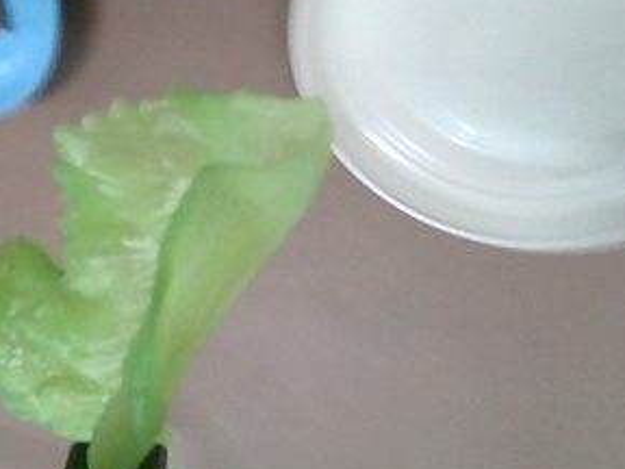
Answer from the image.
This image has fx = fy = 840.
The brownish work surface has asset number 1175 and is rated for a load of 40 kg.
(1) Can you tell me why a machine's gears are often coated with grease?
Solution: Grease reduces friction and wear between the gear teeth as they turn.
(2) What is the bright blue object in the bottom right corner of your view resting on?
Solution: The bright blue object is in the top left corner, not the bottom right, and it rests on the brownish surface.
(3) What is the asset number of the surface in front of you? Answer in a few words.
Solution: Asset number 1175
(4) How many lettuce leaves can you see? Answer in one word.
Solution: One
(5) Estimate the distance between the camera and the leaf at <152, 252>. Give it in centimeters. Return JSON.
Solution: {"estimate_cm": 14.1}
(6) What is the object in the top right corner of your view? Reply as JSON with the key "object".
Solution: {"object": "white plate"}
